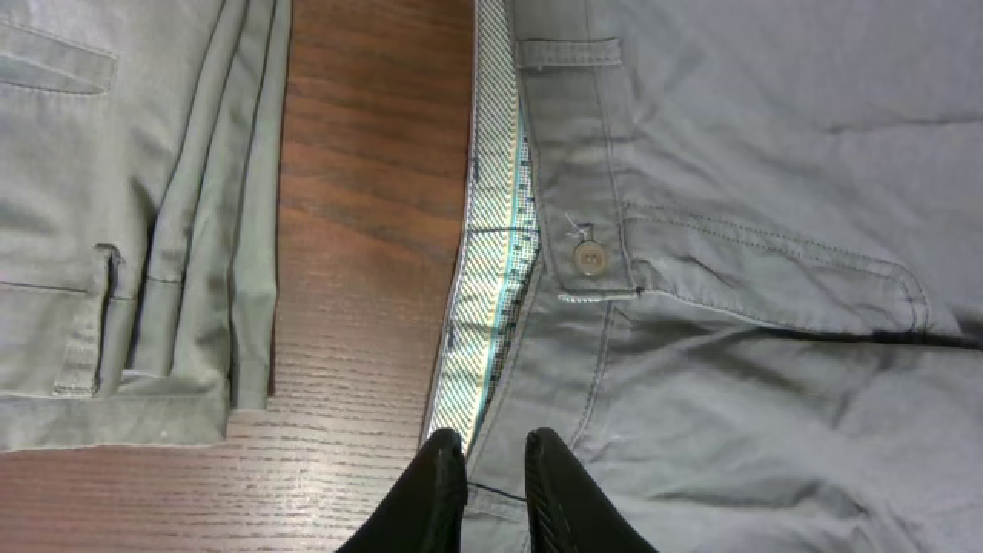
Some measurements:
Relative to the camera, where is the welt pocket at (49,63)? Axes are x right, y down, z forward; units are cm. -15.0, -7.2, 16.6
